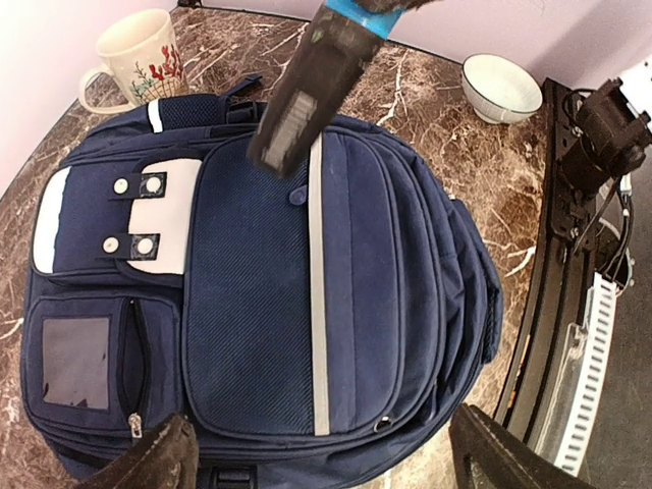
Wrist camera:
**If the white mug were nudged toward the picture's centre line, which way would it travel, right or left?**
right

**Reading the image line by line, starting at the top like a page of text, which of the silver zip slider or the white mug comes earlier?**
the white mug

